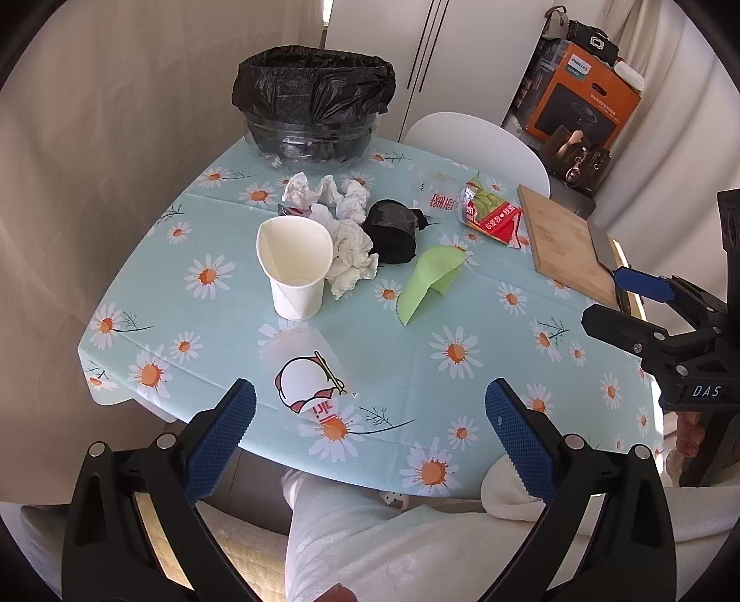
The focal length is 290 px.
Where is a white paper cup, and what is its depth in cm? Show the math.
Position in the image: (296, 269)
Edge pixels: (294, 216), (294, 320)
Apparent span = 320 - 216 = 104 px
True span ~ 10.2 cm
Depth = focal length * true span / apparent span = 290 * 10.2 / 104 = 28.4 cm
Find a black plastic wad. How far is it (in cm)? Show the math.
Position in the image: (393, 227)
Edge pixels: (363, 221), (416, 243)
Apparent span = sqrt((416 - 363)**2 + (243 - 221)**2) = 57 px
True span ~ 6.6 cm
Depth = focal length * true span / apparent span = 290 * 6.6 / 57 = 33.6 cm
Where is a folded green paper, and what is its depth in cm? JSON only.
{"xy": [430, 278], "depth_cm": 25.4}
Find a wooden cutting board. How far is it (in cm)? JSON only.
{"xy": [574, 246], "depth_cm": 45.4}
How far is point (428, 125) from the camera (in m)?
0.594
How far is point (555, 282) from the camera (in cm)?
40.8
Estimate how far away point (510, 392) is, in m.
0.094
